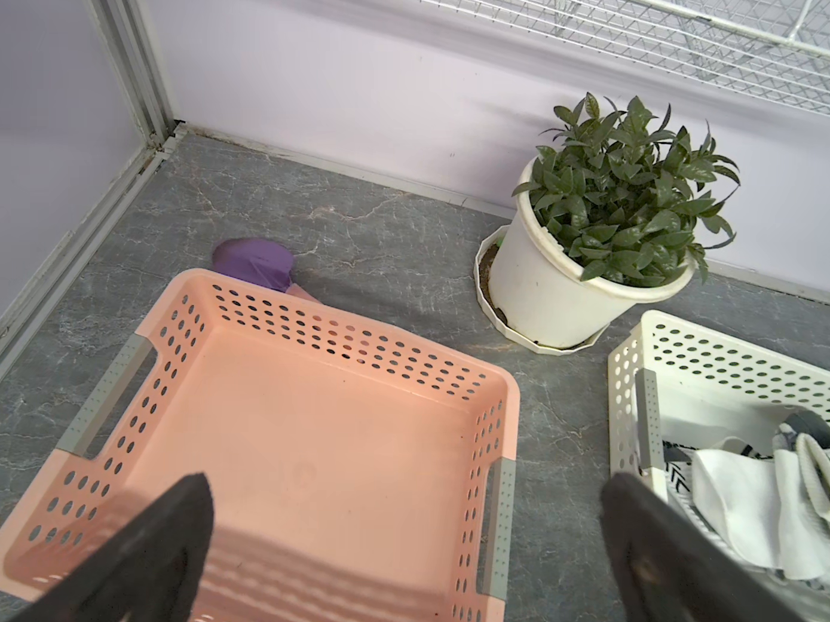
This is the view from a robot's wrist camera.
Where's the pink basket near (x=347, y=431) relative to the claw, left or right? Going by the photo, left.
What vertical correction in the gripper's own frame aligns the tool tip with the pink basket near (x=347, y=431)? It's 0.200 meters down in the gripper's frame.
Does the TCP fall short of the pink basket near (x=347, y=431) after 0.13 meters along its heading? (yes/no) yes
